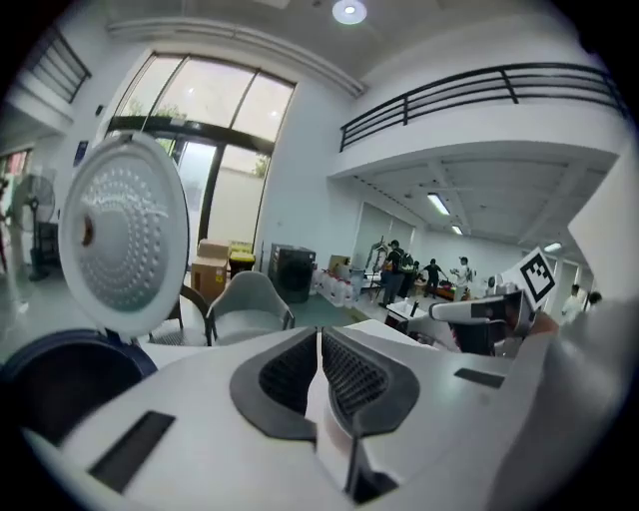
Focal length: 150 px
(1) Using depth, how far is the spot at (449, 172) from the grey chair @ (244, 304)? A rough figure will do.
Solution: 3.8 meters
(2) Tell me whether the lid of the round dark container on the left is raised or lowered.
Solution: raised
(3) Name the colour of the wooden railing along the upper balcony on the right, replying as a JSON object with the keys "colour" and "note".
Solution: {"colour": "black", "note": "The railing looks like metal bars, not wood."}
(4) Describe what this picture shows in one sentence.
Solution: A fisheye view past a dark two-fingered gripper shows a white table and a round dark container at left, in a bright, high-ceilinged room with chairs, tall windows, a balcony and several people in the background.
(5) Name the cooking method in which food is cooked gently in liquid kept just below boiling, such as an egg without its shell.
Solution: poaching
(6) Which is more close to camera, the grey chair @ (244, 304) or the spot at (443, 150)?
Solution: the grey chair @ (244, 304)
(7) Is the spot at (254, 148) farther from the camera than the spot at (431, 142), or is it the other way around?
Solution: the spot at (254, 148)
